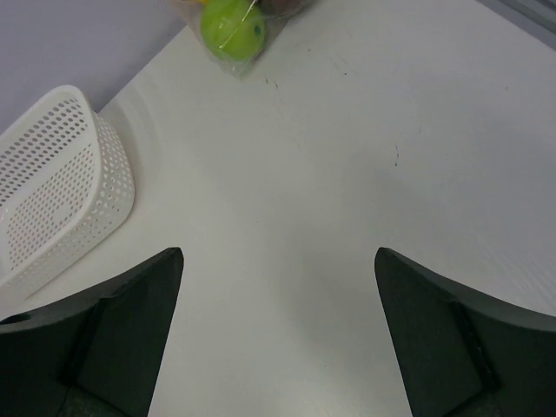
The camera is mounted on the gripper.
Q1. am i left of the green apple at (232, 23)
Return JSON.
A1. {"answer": false}

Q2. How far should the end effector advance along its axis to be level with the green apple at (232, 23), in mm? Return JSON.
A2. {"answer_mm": 358}

